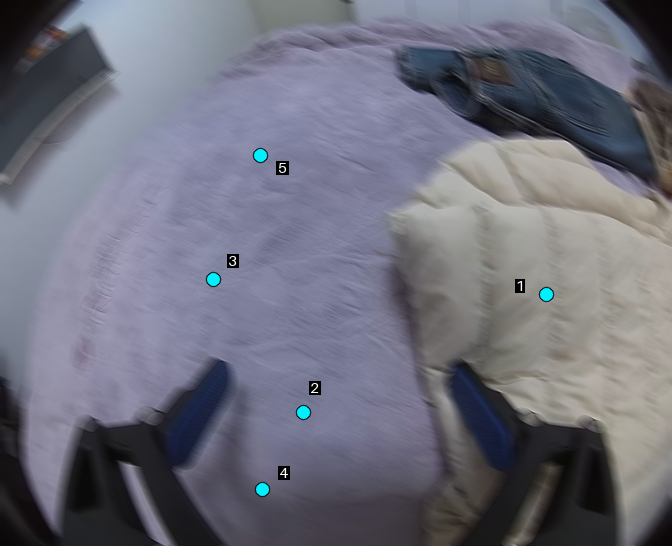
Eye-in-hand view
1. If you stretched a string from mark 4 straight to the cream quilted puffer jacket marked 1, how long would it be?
16.5 cm
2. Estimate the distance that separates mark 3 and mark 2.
10.6 cm
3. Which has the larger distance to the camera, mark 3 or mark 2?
Mark 3
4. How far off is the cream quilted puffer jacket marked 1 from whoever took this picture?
8.5 cm
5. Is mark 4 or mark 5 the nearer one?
Mark 4
